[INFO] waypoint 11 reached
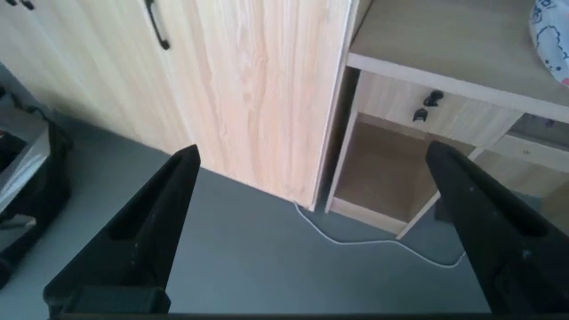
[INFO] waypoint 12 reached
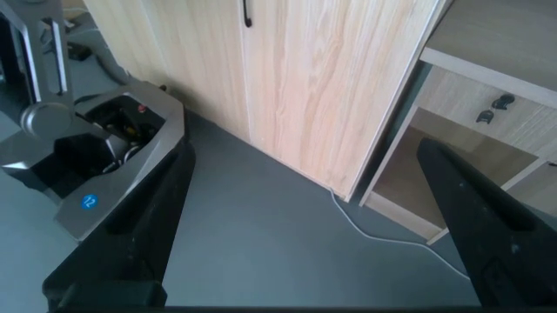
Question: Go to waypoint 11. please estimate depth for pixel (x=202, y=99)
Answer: roughly 30.7 inches

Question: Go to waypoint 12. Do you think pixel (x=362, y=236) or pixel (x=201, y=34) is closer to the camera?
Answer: pixel (x=201, y=34)

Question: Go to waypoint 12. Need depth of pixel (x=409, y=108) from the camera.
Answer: roughly 27.7 inches

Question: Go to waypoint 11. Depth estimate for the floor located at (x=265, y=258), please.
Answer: roughly 38.7 inches

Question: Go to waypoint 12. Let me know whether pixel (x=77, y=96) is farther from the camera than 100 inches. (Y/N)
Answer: N

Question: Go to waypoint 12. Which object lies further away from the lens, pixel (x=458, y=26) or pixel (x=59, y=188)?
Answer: pixel (x=59, y=188)

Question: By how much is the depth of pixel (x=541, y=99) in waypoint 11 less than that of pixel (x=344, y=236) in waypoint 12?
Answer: 21.9 inches

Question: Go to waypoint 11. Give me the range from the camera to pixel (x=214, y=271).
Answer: roughly 37.4 inches

